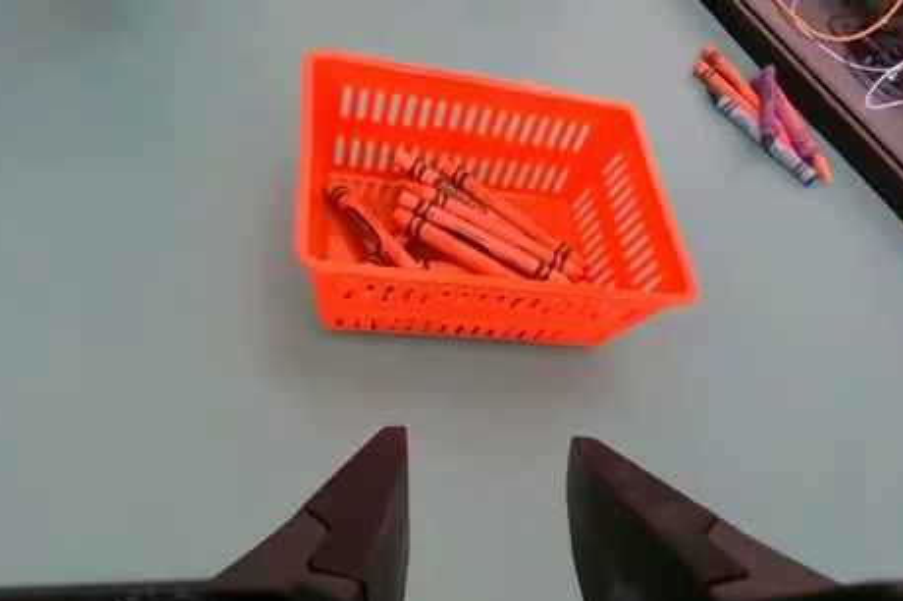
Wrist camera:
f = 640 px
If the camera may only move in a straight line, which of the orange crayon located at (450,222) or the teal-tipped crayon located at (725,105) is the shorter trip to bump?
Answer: the orange crayon
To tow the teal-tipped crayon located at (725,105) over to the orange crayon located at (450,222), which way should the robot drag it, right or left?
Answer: left
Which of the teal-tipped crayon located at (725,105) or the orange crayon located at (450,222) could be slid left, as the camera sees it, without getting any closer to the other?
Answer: the orange crayon
